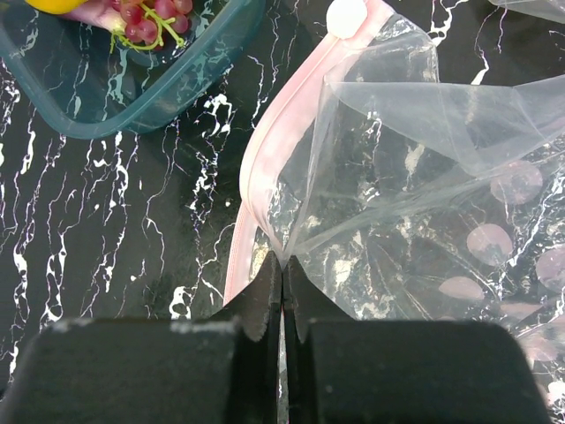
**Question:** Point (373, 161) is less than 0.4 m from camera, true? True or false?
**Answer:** true

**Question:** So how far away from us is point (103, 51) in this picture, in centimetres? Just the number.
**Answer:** 38.8

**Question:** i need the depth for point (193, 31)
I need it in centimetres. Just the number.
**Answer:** 35.4

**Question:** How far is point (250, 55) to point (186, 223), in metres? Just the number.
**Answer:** 0.174

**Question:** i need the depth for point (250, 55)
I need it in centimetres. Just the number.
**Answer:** 33.5

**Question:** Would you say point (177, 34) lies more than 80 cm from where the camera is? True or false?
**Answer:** false

